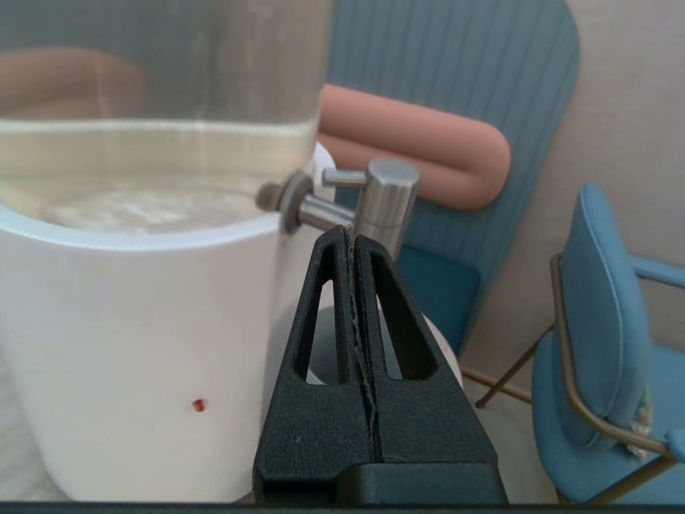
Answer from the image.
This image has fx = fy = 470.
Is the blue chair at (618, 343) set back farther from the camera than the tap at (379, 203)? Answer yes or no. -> yes
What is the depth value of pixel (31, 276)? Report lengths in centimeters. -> I'd estimate 20.8 cm.
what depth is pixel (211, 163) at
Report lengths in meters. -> That's 0.212 m.
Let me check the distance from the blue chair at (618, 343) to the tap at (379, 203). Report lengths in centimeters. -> ~59.4 cm
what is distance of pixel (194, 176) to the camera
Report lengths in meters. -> 0.209 m or so.
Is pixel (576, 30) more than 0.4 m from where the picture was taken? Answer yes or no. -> yes
